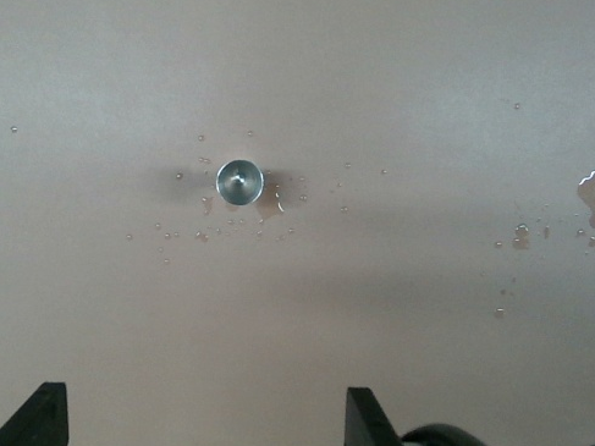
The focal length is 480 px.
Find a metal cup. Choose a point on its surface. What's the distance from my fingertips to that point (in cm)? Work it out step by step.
Where the fingertips would meet: pixel (207, 410), depth: about 16.4 cm
Metal cup: pixel (240, 181), depth: about 50.3 cm
Ahead = object depth - fingertip depth = 50.3 - 16.4 = 33.9 cm
Right of the fingertips: about 1.4 cm
Down from the fingertips: about -11.5 cm
Distance = sqrt(ahead^2 + right^2 + down^2) = sqrt(33.9^2 + 1.4^2 + (-11.5)^2) = 35.8 cm
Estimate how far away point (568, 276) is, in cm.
62.0
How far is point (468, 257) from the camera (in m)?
0.62
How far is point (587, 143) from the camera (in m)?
0.59
